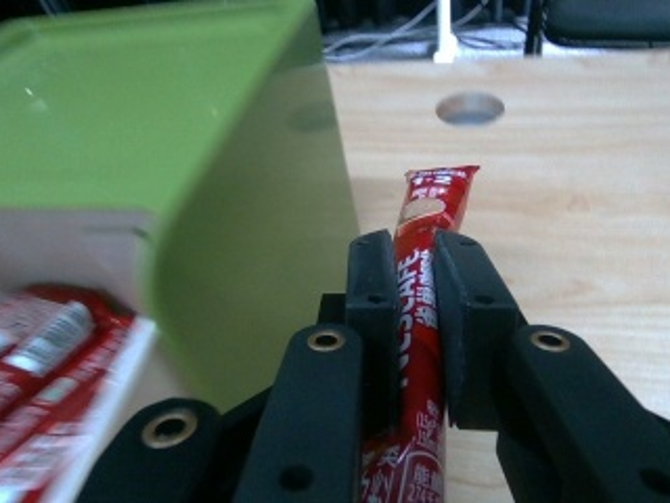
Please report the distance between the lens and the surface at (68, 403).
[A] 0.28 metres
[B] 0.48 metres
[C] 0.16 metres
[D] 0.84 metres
C
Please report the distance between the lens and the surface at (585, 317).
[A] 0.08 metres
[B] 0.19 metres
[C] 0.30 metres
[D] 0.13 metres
B
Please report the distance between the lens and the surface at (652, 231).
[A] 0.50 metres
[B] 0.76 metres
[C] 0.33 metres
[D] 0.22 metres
D
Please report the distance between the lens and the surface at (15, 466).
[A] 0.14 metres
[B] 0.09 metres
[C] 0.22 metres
A
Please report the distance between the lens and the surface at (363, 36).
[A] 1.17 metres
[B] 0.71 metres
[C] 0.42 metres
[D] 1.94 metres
D
